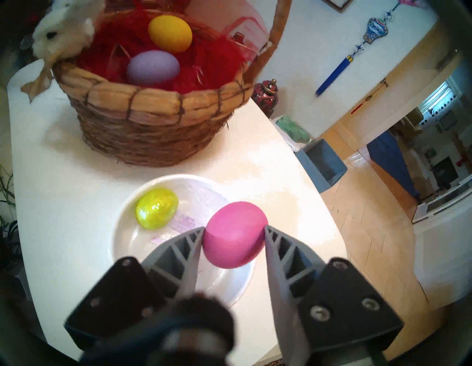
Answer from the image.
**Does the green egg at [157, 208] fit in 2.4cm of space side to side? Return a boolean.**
False

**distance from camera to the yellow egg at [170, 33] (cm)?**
About 17cm

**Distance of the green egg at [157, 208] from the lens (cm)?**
About 16cm

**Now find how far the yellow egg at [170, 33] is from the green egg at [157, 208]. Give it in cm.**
About 18cm

